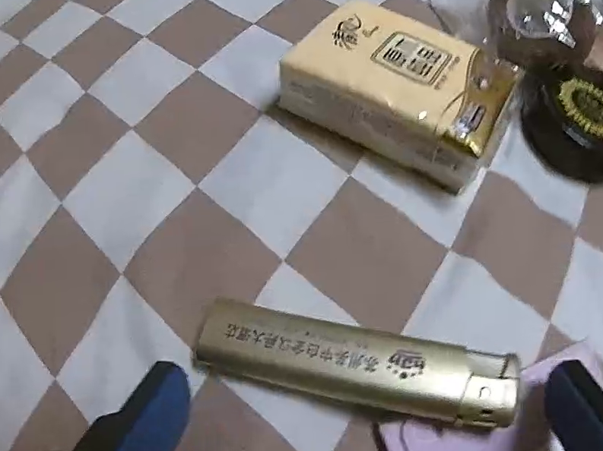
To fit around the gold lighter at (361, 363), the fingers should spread 2.0 cm.
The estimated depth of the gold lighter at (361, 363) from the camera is 11.1 cm.
